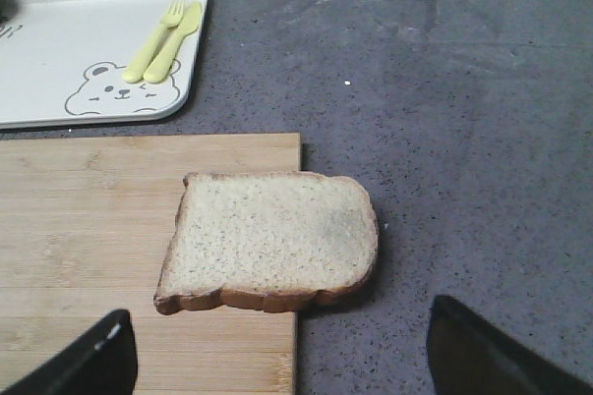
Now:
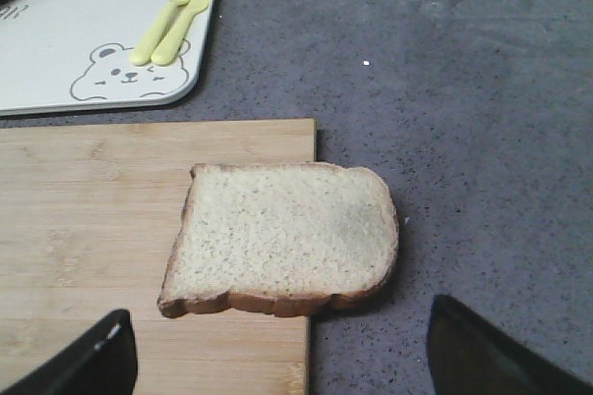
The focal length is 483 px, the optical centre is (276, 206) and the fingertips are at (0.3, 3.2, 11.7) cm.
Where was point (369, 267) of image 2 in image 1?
[351, 266]
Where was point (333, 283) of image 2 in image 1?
[319, 280]
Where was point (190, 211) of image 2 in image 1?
[184, 216]
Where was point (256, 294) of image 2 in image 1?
[247, 290]
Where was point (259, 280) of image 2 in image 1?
[249, 278]
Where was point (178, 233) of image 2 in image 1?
[172, 236]
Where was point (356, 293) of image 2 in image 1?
[340, 289]
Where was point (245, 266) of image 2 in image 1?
[236, 266]
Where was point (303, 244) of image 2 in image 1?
[290, 245]
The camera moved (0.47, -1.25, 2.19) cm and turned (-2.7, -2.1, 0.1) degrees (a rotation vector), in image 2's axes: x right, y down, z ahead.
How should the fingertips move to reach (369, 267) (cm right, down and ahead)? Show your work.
In image 1: (351, 266)
Lens distortion: small
Corrected for the turn = (351, 266) rotated by (2.7, 2.1, -0.1) degrees = (369, 243)
Parallax in y = 243 − 267 = -24 px
Pixels from centre = 243 − 206 = 37 px
Depth = (focal length × move down − pixels from centre × move ahead) / parallax = (483 × (-1.25) − 37 × 2.19) / (-24) = (-603.75 − 81.03) / (-24) = -684.78 / (-24) = 28.5 cm
Right of the camera = (x − centre x) × depth / focal length = (369 − 276) × 28.5 / 483 = 5.5 cm
Down from the camera = (y − centre y) × depth / focal length = (267 − 206) × 28.5 / 483 = 3.6 cm
Offset = (right, down, depth) − fingertips = (5.5, 3.6, 28.5) − (0.3, 3.2, 11.7) = (5.2, 0.4, 16.8) cm
If I closed now, would that point be between the fingertips? no
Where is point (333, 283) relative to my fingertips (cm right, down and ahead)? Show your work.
In image 1: (319, 280)
Lens distortion: small
Corrected for the turn = (319, 280) rotated by (2.7, 2.1, -0.1) degrees = (337, 257)
Parallax in y = 257 − 283 = -26 px
Pixels from centre = 257 − 206 = 51 px
Depth = (focal length × move down − pixels from centre × move ahead) / parallax = (483 × (-1.25) − 51 × 2.19) / (-26) = (-603.75 − 111.69) / (-26) = -715.44 / (-26) = 27.5 cm
Right of the camera = (x − centre x) × depth / focal length = (333 − 276) × 27.5 / 483 = 3.2 cm
Down from the camera = (y − centre y) × depth / focal length = (283 − 206) × 27.5 / 483 = 4.4 cm
Offset = (right, down, depth) − fingertips = (3.2, 4.4, 27.5) − (0.3, 3.2, 11.7) = (2.9, 1.2, 15.8) cm
If I closed now, would that point be between the fingertips? no
